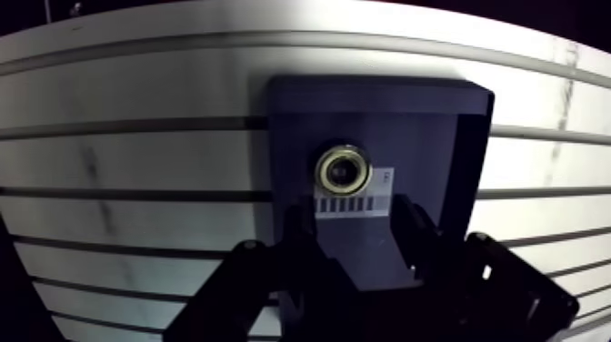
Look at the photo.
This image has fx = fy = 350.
How far away from the viewer does point (88, 25) sit?
Approximately 0.174 m.

Report the depth value at the tray at pixel (437, 136).
The camera is 0.203 m from the tray at pixel (437, 136).

